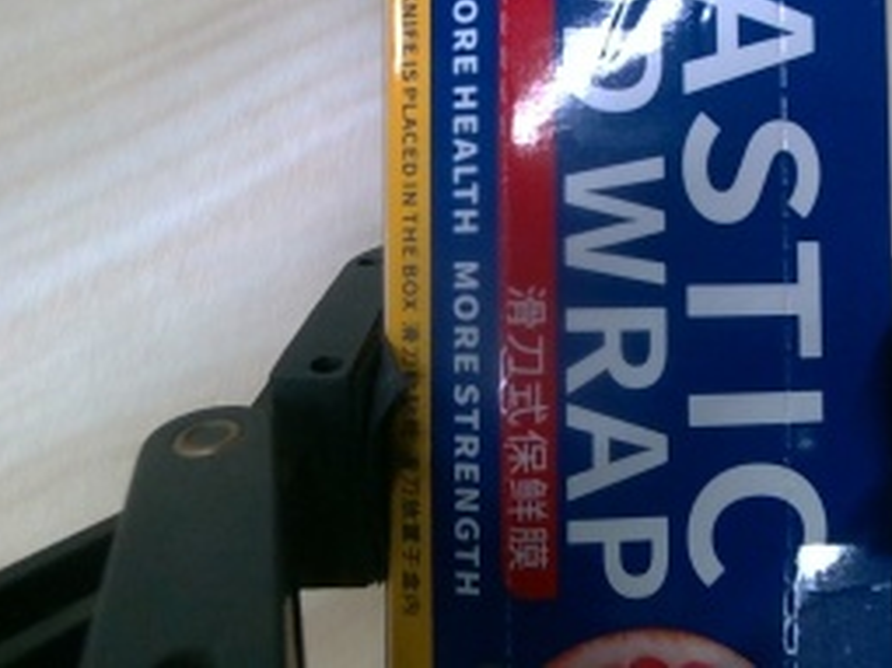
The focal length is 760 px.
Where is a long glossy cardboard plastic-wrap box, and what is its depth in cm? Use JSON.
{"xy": [641, 253], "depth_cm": 7.6}
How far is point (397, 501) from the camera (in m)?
0.075
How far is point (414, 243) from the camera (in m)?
0.077
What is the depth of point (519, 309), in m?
0.076
